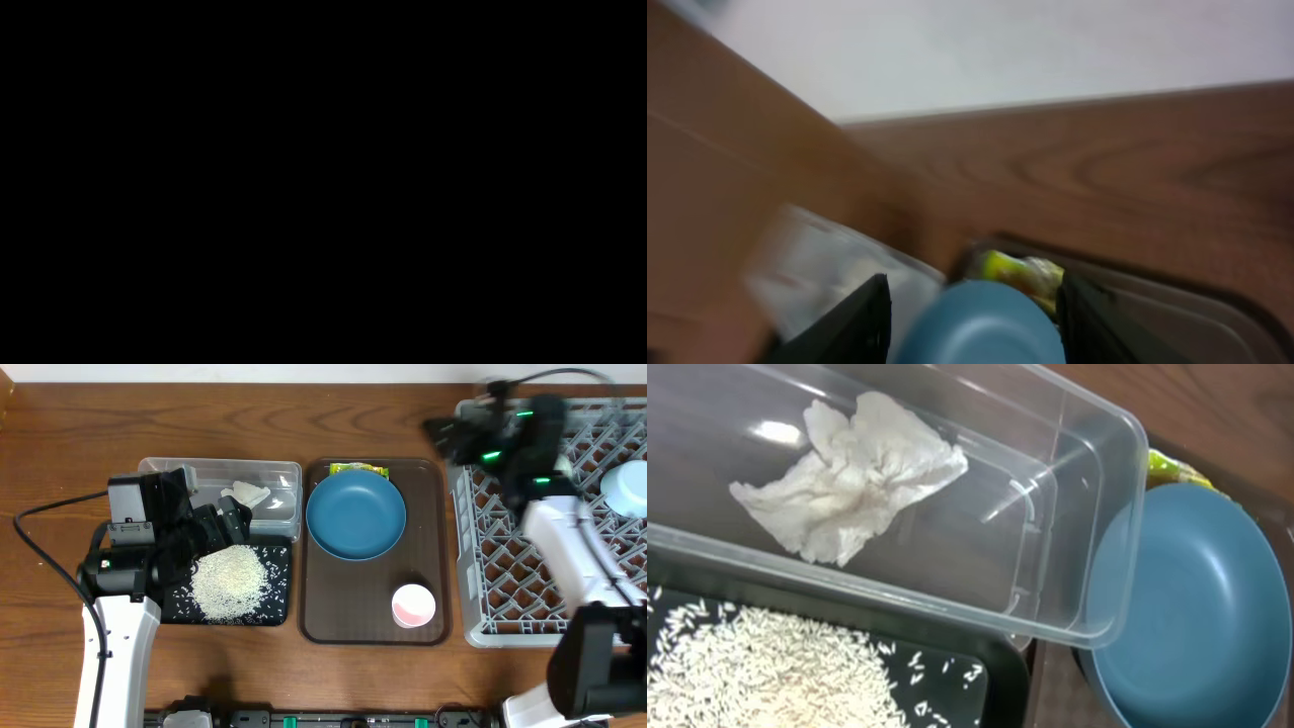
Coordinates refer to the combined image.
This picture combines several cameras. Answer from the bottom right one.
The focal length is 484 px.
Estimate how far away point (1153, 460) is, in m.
0.378
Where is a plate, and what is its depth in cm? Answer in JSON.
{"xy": [1195, 624], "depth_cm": 40.8}
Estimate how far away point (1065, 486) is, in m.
0.324
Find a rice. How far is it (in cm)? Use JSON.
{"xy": [756, 713], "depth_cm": 25.7}
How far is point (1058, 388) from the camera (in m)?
0.248
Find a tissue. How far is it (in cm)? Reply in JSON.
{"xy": [845, 478], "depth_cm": 26.2}
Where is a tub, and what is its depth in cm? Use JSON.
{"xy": [1052, 522], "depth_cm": 33.7}
